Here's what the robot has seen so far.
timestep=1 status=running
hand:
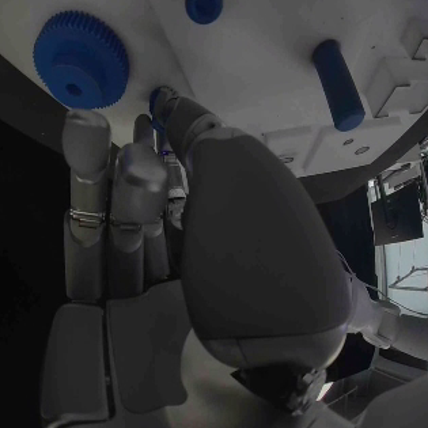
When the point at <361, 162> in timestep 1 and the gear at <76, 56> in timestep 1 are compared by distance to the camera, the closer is the gear at <76, 56> in timestep 1.
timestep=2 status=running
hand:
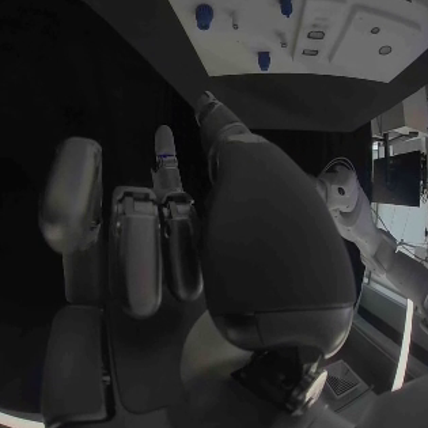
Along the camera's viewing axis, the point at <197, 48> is 23.8 cm out.
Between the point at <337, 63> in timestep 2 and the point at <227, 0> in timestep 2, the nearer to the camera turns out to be the point at <227, 0> in timestep 2.
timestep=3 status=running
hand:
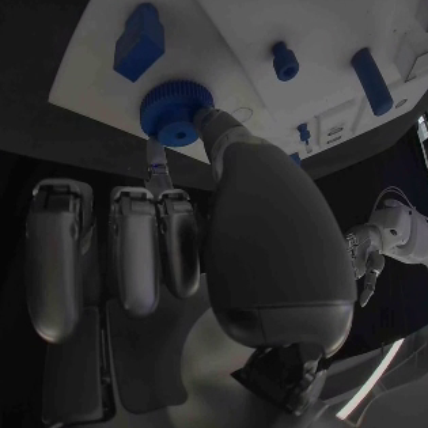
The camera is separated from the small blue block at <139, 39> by 5.1 cm.
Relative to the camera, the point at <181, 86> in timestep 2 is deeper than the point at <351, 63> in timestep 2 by 16.1 cm.
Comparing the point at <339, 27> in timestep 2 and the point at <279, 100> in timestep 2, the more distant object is the point at <279, 100> in timestep 2.
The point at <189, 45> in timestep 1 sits 7.2 cm from the camera.
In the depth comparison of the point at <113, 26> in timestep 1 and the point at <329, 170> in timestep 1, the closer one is the point at <113, 26> in timestep 1.
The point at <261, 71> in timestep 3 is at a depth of 9.6 cm.
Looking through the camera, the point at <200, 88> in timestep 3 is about 11.6 cm away.
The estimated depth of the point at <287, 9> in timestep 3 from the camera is 5.8 cm.
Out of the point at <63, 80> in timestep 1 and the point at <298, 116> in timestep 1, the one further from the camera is the point at <298, 116> in timestep 1.
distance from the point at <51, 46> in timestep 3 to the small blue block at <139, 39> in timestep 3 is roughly 6.9 cm
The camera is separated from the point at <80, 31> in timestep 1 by 5.3 cm.
